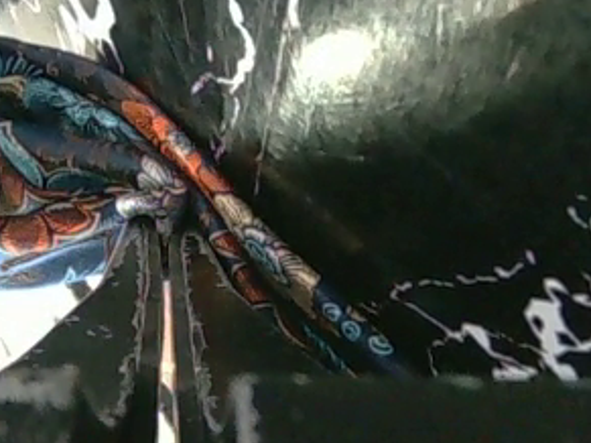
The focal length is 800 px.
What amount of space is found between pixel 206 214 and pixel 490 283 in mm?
55

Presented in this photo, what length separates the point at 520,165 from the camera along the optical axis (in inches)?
2.97

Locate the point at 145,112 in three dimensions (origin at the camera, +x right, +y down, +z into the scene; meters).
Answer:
(-0.026, -0.019, 0.135)

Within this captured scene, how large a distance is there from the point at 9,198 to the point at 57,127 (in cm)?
1.6

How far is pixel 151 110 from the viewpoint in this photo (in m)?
0.134

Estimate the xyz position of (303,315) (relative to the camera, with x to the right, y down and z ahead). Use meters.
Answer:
(0.001, 0.014, 0.119)

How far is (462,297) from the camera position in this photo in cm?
9.6

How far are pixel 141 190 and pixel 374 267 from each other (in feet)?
0.154

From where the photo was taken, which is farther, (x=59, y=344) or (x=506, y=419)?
(x=59, y=344)

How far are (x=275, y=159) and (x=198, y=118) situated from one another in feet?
0.066

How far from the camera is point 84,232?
13.3 cm

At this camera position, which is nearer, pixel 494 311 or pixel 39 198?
pixel 494 311

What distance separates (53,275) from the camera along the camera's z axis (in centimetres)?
13.9

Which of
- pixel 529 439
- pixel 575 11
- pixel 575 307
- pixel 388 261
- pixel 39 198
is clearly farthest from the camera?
pixel 39 198

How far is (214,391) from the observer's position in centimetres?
7.5

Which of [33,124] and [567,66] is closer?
[567,66]

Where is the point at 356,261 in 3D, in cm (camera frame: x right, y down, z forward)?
(0.8, 0.5, 11.2)

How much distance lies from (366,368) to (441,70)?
5.2 centimetres

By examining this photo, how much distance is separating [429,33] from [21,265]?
0.288ft

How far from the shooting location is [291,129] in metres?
0.104

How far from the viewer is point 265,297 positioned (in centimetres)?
12.3

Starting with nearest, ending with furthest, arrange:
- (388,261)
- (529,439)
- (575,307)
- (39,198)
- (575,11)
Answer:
(529,439) → (575,11) → (575,307) → (388,261) → (39,198)

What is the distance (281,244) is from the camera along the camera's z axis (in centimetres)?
12.2
